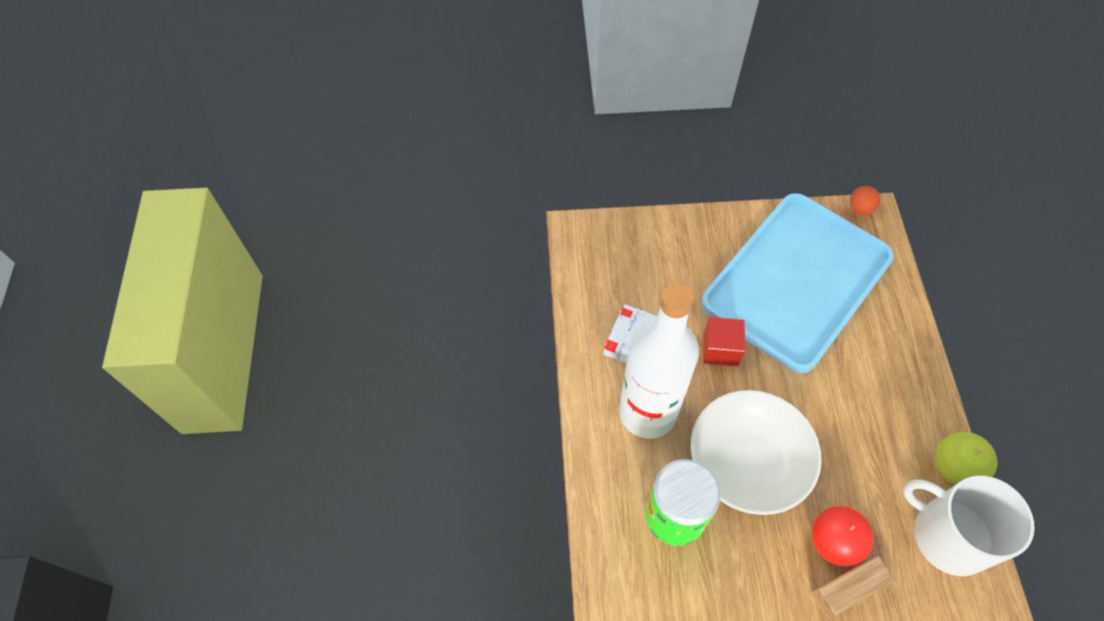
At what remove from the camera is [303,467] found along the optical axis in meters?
1.986

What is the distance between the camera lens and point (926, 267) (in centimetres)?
224.8

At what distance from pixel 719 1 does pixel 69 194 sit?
1.971 m

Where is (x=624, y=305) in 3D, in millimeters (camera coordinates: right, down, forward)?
(99, -7, 1098)

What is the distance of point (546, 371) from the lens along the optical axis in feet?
6.907

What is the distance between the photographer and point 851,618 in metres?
0.927

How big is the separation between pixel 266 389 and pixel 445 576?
2.237 ft

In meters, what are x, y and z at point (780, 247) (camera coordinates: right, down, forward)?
(0.333, -0.092, 1.170)

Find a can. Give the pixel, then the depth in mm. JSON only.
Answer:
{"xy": [682, 502], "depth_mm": 883}

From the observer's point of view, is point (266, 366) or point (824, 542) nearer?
point (824, 542)

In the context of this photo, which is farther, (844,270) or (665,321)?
(844,270)

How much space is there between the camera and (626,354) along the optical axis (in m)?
1.063

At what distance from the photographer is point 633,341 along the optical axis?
2.906 ft

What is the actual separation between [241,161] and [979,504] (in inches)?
86.53

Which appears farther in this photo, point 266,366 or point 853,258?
point 266,366

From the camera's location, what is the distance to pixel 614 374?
1078mm

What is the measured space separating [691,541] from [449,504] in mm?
1085

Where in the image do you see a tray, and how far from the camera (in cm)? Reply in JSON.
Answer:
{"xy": [798, 281], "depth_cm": 114.1}

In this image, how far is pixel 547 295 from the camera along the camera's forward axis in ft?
7.272
